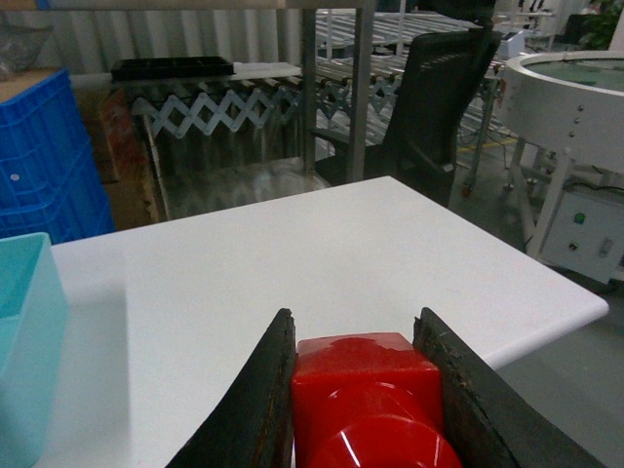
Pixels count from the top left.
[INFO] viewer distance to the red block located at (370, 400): 7cm
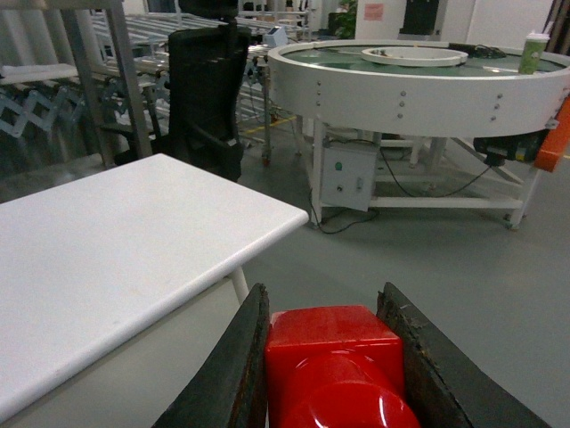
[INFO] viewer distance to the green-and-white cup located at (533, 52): 159cm
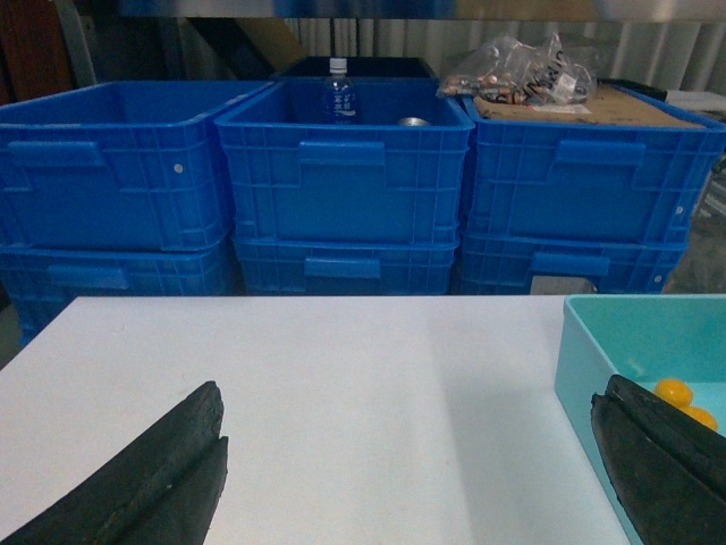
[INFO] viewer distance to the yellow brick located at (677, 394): 37cm
